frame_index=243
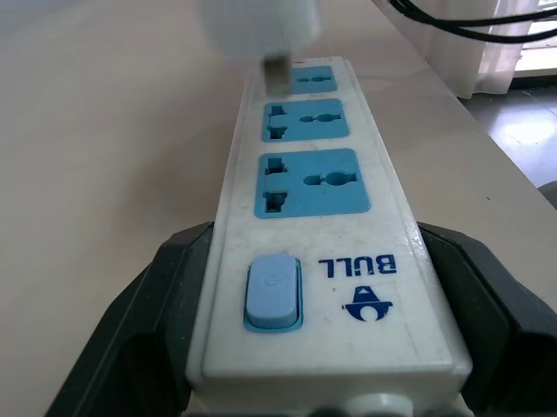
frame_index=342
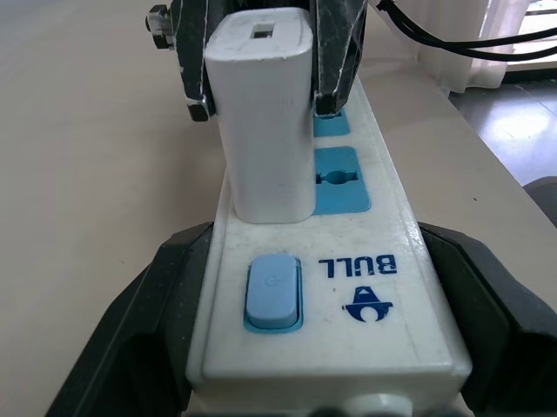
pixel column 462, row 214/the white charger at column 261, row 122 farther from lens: pixel column 462, row 214
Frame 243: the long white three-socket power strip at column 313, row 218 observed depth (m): 0.094
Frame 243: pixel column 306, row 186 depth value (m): 0.104
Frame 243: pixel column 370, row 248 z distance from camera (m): 0.083
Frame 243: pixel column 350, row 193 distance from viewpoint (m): 0.100
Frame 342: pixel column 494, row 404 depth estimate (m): 0.064
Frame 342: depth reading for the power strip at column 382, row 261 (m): 0.084
